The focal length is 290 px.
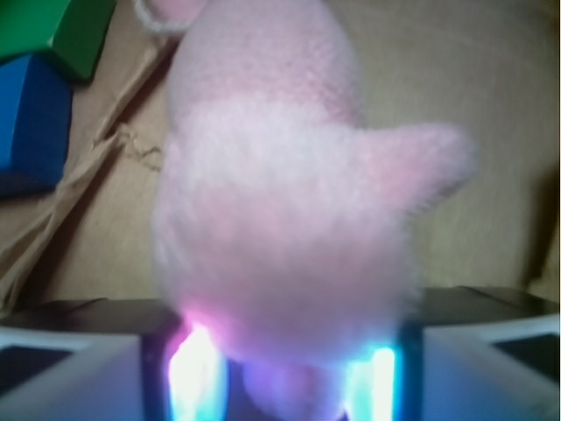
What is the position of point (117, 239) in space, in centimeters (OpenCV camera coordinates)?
(-3.5, 0.6, 6.7)

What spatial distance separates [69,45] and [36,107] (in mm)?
19

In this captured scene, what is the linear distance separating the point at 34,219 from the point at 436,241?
0.296ft

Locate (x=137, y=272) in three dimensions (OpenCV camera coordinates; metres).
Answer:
(-0.030, 0.013, 0.065)

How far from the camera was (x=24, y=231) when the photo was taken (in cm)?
5.9

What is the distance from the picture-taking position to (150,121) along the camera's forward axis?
72 mm

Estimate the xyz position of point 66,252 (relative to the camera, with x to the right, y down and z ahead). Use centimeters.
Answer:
(-4.8, 0.9, 6.6)

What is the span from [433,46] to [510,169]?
0.122ft

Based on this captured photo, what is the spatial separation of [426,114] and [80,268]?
0.09m

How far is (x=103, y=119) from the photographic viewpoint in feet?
0.22

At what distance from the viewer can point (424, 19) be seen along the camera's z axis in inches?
2.88

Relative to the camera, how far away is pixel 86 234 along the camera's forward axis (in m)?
0.07

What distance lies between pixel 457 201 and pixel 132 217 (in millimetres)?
76

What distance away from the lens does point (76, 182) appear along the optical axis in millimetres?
64

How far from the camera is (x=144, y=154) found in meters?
0.07

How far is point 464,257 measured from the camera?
6.3 centimetres

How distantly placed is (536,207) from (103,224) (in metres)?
0.10

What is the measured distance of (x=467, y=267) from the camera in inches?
2.45
